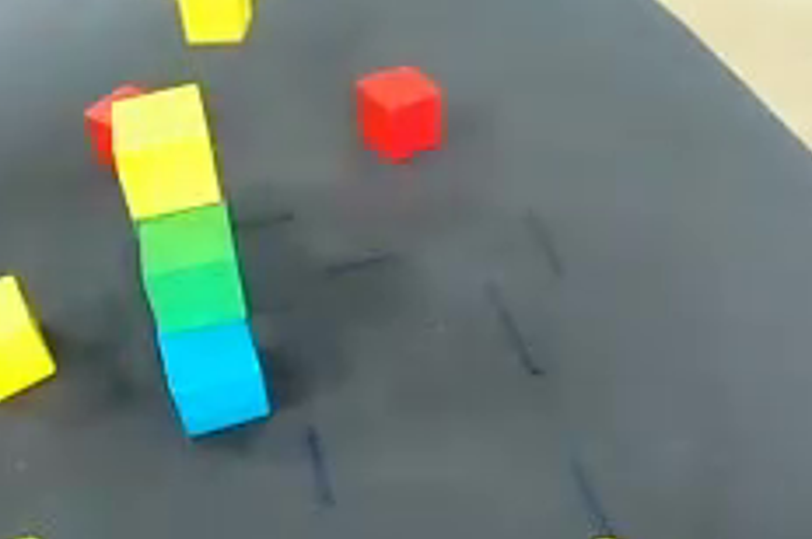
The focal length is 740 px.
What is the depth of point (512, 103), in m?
0.380
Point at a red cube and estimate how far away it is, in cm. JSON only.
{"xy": [404, 117], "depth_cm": 33.6}
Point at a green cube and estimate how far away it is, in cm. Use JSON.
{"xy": [194, 285], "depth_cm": 22.7}
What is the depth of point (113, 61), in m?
0.432
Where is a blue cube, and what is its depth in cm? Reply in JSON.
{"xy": [218, 379], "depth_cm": 23.8}
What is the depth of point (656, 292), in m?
0.287
